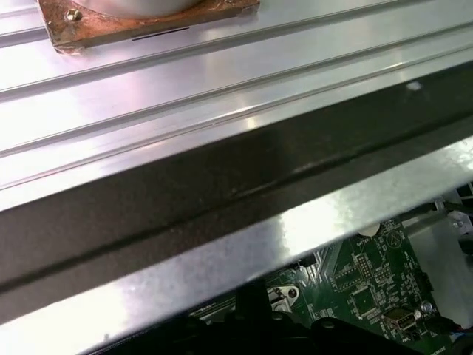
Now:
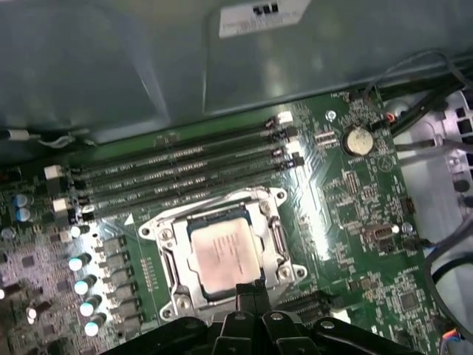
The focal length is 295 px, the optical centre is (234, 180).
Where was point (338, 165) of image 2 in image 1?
[347, 250]
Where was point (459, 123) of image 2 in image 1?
[458, 188]
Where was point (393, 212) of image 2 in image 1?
[410, 291]
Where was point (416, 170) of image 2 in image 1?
[422, 238]
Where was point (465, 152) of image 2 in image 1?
[467, 214]
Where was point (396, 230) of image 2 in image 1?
[418, 315]
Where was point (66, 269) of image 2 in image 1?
out of view
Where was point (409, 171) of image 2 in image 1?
[416, 241]
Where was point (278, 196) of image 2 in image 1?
[290, 294]
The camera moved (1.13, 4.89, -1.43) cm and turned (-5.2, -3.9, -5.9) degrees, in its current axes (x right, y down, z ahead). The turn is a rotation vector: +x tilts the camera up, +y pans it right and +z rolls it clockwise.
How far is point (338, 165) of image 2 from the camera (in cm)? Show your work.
Same point in image 1: (347, 250)
Lens distortion: small
Corrected for the turn = (347, 250) rotated by (5.2, 3.9, 5.9) degrees = (362, 236)
Disparity in y = 236 − 165 = 71 px
Pixels from centre = 236 − 180 = 56 px
Depth = (focal length × move down − pixels from centre × move ahead) / disparity = (295 × 4.89 − 56 × (-1.43)) / 71 = (1442.55 − (-80.08)) / 71 = 1522.63 / 71 = 21.4 cm
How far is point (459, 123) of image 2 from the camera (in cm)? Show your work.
Same point in image 1: (458, 188)
Lens distortion: small
Corrected for the turn = (458, 188) rotated by (5.2, 3.9, 5.9) degrees = (490, 186)
Disparity in y = 186 − 123 = 63 px
Pixels from centre = 186 − 180 = 6 px
Depth = (focal length × move down − pixels from centre × move ahead) / disparity = (295 × 4.89 − 6 × (-1.43)) / 63 = (1442.55 − (-8.58)) / 63 = 1451.13 / 63 = 23.0 cm
